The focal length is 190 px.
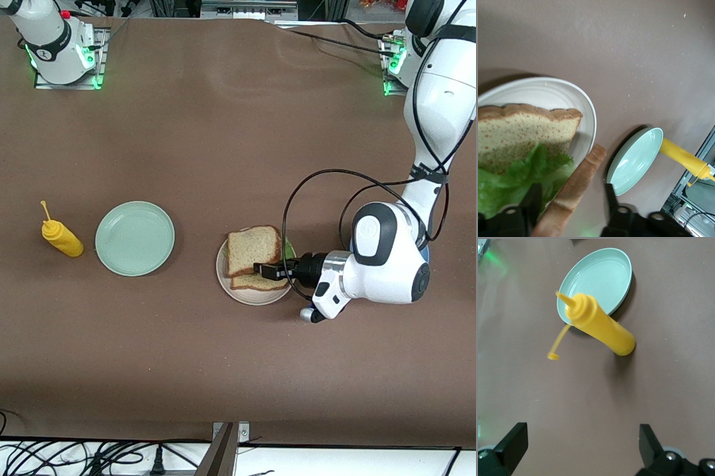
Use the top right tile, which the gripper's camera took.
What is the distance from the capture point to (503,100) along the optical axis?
0.575 ft

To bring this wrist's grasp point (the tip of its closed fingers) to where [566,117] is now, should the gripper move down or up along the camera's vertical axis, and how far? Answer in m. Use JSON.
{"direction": "up", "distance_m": 0.065}

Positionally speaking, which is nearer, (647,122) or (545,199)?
(545,199)

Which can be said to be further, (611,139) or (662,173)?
(662,173)

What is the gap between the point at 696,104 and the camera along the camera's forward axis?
714 millimetres

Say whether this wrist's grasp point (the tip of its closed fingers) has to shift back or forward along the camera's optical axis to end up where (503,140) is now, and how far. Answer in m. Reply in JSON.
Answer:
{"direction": "forward", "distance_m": 0.023}

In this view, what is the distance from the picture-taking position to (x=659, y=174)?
83.8cm

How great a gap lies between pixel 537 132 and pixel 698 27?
0.413 m

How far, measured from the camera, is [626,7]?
24.9 centimetres

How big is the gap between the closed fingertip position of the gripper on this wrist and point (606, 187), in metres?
0.032

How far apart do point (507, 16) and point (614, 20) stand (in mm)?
137

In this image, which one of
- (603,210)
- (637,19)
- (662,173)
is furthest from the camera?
(662,173)

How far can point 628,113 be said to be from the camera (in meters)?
0.385

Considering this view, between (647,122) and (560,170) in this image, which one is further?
(647,122)

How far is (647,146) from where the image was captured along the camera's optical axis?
52.2cm

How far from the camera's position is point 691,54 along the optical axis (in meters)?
0.463

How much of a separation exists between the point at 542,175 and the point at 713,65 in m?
0.649

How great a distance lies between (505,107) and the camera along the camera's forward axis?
18.1 centimetres

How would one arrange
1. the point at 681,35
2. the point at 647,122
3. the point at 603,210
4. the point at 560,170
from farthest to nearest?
the point at 603,210
the point at 647,122
the point at 681,35
the point at 560,170

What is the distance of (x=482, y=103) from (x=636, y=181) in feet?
1.606

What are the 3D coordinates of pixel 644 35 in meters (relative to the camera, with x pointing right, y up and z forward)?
(0.075, 0.129, 0.304)

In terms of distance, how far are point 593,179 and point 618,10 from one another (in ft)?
1.058

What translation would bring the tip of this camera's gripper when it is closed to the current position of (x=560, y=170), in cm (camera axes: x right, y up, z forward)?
(-2.1, 0.4, 5.6)

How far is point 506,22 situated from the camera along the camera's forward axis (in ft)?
0.524

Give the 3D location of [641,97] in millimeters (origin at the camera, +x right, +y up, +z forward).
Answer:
(89, 41, 392)

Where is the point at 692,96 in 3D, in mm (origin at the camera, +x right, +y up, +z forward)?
(305, 70, 628)

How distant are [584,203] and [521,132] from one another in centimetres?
31.0
